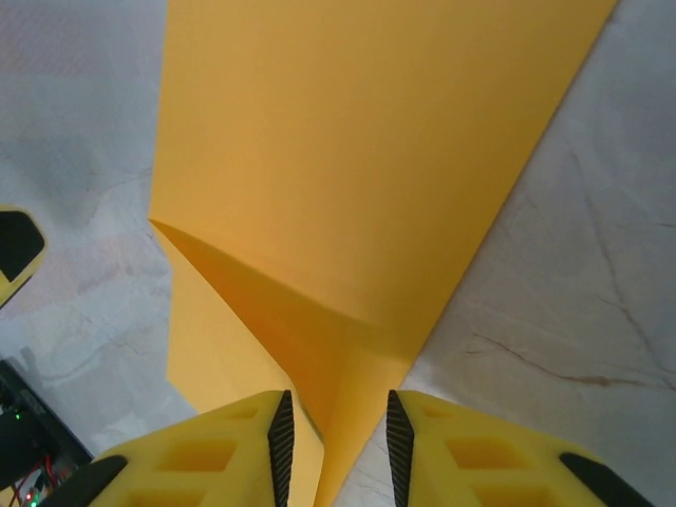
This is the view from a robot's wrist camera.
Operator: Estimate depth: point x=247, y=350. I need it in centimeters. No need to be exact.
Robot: Approximately 14 centimeters.
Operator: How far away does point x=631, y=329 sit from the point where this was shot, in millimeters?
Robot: Approximately 70 millimeters.
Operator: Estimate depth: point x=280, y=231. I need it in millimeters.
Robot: Approximately 116 millimeters.
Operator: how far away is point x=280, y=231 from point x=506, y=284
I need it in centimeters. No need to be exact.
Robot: Approximately 6 centimeters.
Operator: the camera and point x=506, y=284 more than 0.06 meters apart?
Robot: Yes.
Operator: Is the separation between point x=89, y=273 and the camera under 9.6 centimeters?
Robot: No.
